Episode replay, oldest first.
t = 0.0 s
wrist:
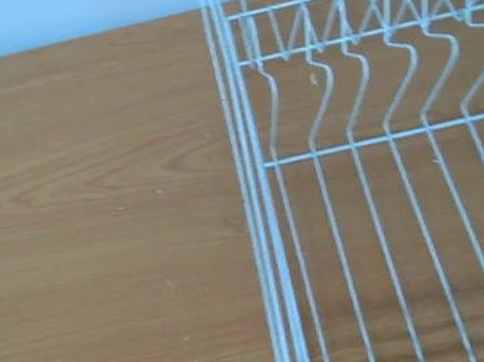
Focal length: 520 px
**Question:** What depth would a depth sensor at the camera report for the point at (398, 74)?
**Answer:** 47.6 cm

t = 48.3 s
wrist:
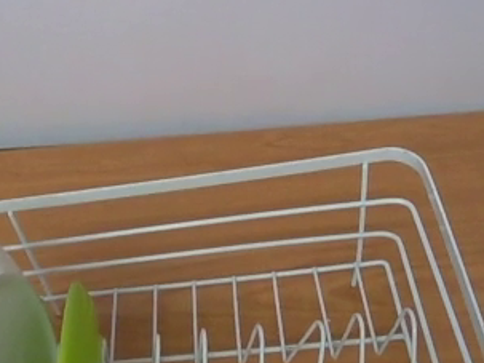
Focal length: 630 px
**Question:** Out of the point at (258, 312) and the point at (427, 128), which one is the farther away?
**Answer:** the point at (427, 128)

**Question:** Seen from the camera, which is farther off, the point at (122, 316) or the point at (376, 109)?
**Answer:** the point at (376, 109)

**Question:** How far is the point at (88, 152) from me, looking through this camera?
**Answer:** 61.4 cm

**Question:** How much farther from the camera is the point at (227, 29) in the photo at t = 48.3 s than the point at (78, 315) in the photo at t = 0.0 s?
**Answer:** 15.4 cm

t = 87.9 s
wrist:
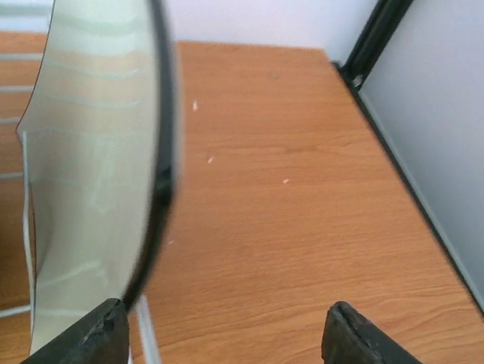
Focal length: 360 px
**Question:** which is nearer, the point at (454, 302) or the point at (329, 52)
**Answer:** the point at (454, 302)

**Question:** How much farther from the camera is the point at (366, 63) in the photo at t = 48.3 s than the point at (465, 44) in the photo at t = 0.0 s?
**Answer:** 9.0 cm

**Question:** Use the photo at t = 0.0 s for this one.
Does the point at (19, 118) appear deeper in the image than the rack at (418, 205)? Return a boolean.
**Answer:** true

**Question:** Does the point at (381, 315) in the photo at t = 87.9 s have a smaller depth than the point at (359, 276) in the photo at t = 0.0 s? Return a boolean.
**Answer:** true

